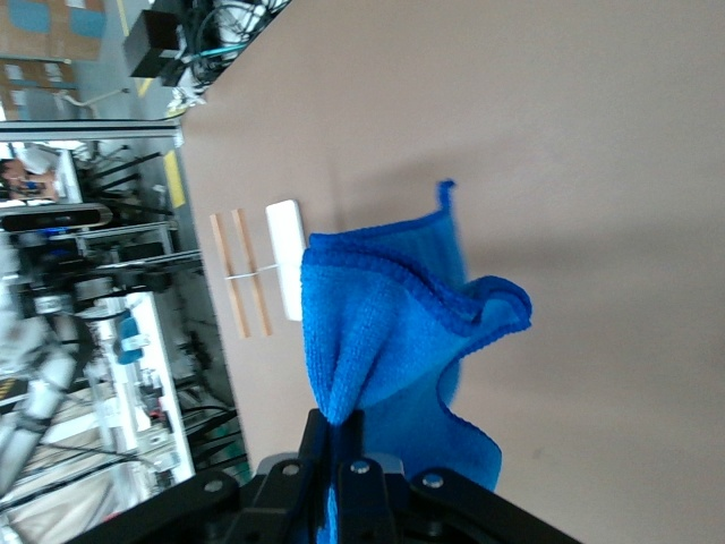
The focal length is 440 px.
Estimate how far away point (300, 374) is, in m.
0.979
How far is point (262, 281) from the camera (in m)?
1.036
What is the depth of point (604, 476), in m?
0.459
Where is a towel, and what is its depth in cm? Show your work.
Location: (393, 314)
Edges: (303, 309), (496, 339)
Size in pixels = sqrt((496 - 303)^2 + (339 - 309)^2) = 195 px
Real size: about 6.9 cm
Distance = focal length * real size / size in pixels = 440 * 6.9 / 195 = 15.6 cm
